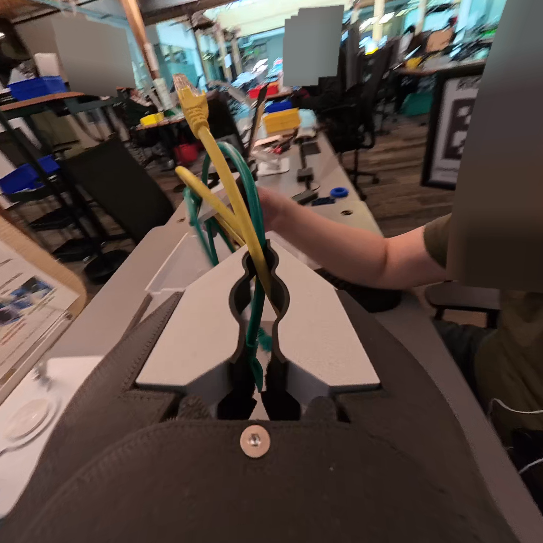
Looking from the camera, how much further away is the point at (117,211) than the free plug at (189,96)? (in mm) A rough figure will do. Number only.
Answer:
826
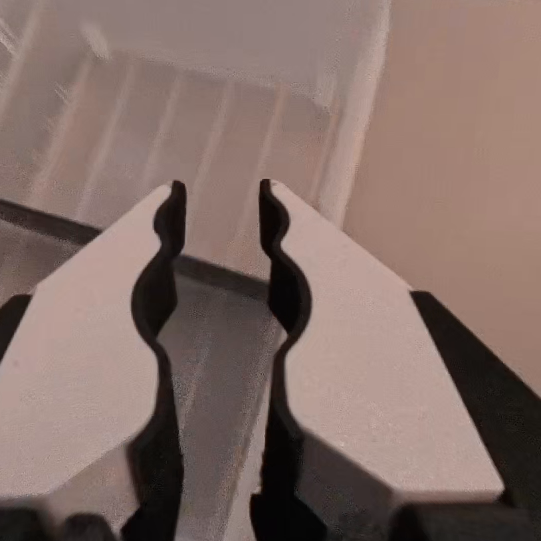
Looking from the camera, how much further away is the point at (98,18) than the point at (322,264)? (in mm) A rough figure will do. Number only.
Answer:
213
